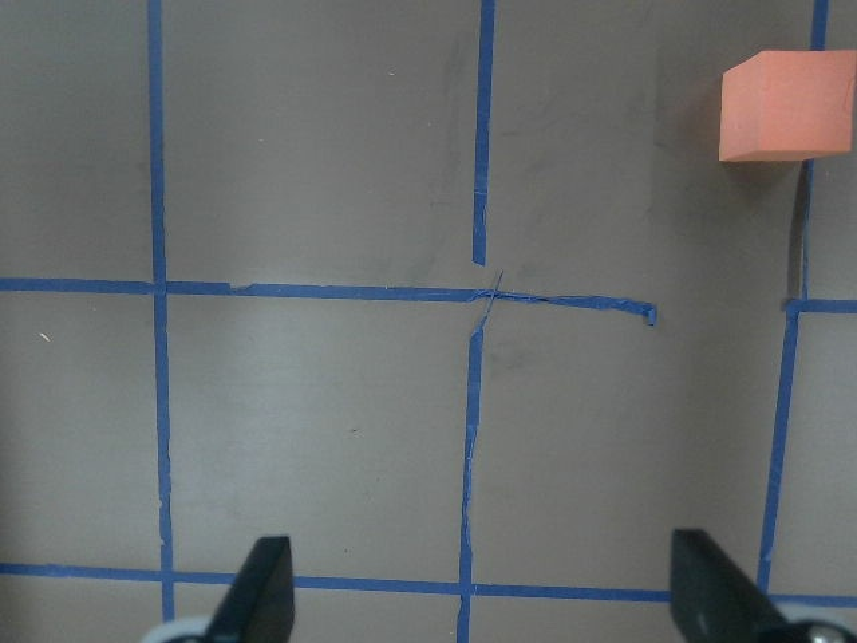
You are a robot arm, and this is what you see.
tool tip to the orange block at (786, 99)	37 centimetres
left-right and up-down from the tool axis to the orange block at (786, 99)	right by 21 centimetres; up by 17 centimetres
